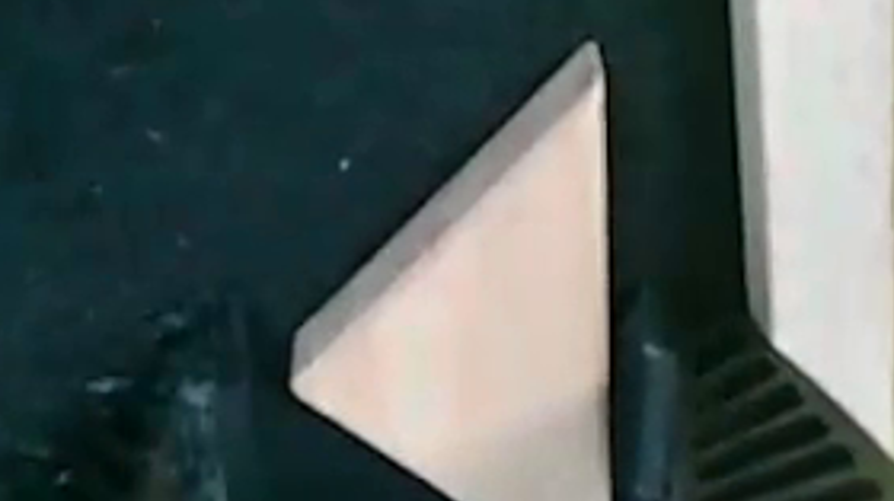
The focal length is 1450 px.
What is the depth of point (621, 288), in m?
0.117
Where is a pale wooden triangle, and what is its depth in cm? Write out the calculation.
Pixel: (454, 355)
Endpoints: (304, 325), (607, 322)
Size in the image = √((607 - 304)² + (325 - 322)²) = 303 px
Actual size ≈ 2.5 cm
Distance = focal length · actual size / size in the image = 1450 · 2.5 / 303 = 12.0 cm
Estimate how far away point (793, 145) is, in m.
0.106
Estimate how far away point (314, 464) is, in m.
0.125
